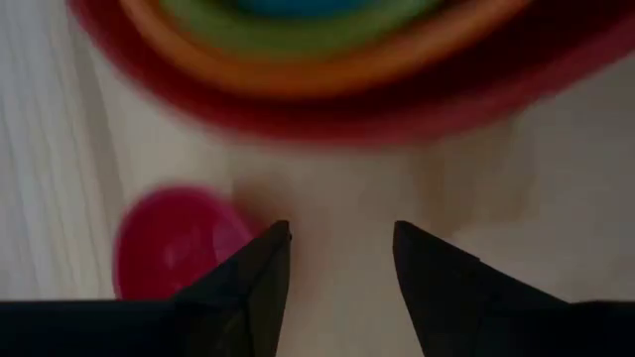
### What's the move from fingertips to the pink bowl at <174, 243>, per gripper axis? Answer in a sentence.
Seen from the gripper's frame, the fingertips reach the pink bowl at <174, 243> by moving 5 in left, 3 in down and 4 in forward.

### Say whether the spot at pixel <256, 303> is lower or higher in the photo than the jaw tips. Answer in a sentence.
The spot at pixel <256, 303> is lower in the photo.

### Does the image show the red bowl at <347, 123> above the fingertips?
Yes.

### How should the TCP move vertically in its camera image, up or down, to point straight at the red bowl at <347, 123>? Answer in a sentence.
In the wrist camera image, pointing straight at the red bowl at <347, 123> requires the gripper to move up.

